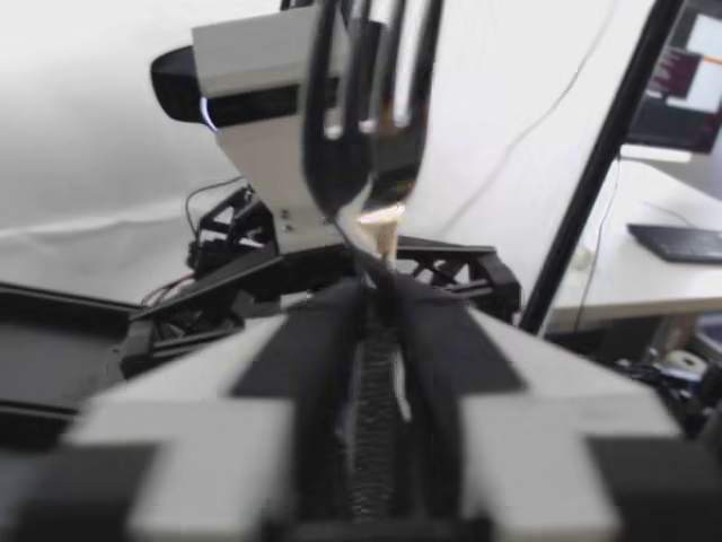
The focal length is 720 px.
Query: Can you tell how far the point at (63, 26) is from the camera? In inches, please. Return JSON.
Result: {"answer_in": 25.5}
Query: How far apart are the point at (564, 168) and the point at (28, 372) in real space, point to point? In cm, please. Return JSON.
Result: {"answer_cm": 51.3}
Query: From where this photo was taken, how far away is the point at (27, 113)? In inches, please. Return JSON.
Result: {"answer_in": 26.1}
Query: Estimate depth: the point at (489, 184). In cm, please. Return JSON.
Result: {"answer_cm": 72.0}
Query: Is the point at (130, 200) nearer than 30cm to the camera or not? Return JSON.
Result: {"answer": false}
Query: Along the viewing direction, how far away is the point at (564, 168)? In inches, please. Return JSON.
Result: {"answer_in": 28.3}
